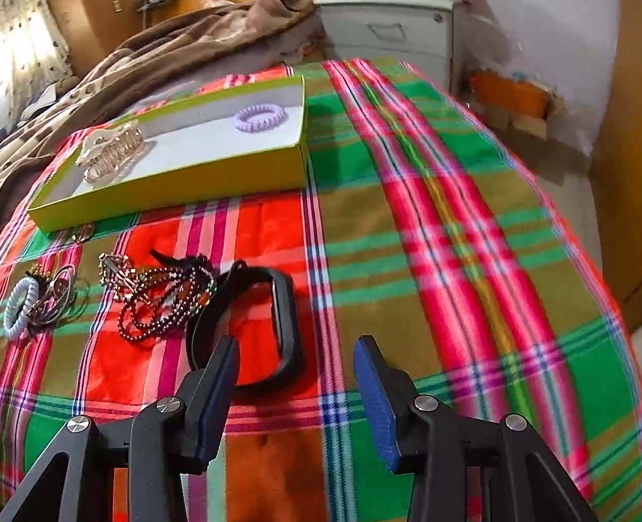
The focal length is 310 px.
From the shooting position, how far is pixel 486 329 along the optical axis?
0.432 feet

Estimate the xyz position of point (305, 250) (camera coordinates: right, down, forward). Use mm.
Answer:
(-8, -6, 174)

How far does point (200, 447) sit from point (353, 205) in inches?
6.30

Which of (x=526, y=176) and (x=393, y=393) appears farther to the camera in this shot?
(x=526, y=176)

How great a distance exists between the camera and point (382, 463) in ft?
0.33

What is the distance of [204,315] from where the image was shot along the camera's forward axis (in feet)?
0.47

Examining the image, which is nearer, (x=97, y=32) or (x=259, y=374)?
(x=259, y=374)

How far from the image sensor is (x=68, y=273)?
0.17m

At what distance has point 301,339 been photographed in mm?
141

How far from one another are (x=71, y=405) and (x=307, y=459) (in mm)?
134

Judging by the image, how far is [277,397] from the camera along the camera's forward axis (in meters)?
0.12

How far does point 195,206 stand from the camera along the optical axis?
21.1 centimetres

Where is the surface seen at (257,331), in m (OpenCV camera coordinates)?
(-0.030, 0.034, 0.146)

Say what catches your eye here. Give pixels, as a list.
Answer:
- beaded bracelets (166, 300)
- black band (281, 310)

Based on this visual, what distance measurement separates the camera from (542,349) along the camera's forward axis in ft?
0.39

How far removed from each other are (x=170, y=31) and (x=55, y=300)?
149.9cm

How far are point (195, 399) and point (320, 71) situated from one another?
40.3cm

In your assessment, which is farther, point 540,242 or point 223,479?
point 540,242
